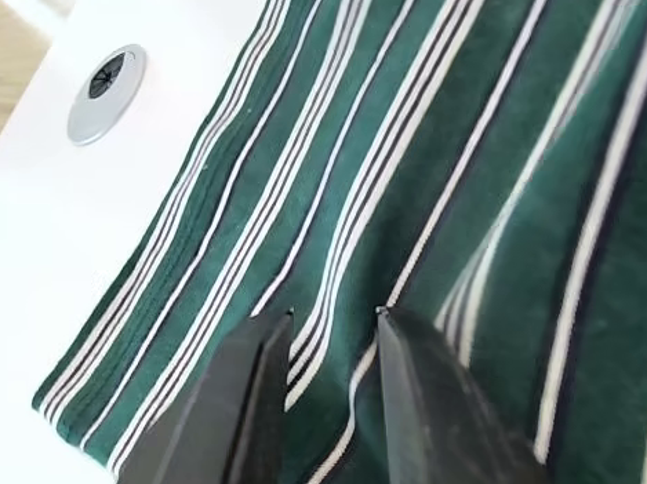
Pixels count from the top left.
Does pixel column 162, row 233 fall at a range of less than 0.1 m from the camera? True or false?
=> false
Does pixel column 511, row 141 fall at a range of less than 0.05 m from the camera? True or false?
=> false
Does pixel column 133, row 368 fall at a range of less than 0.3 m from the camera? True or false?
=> true
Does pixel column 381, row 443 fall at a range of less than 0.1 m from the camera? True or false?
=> true
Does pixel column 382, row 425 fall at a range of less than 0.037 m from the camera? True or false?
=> false
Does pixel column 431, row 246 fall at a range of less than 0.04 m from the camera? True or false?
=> false
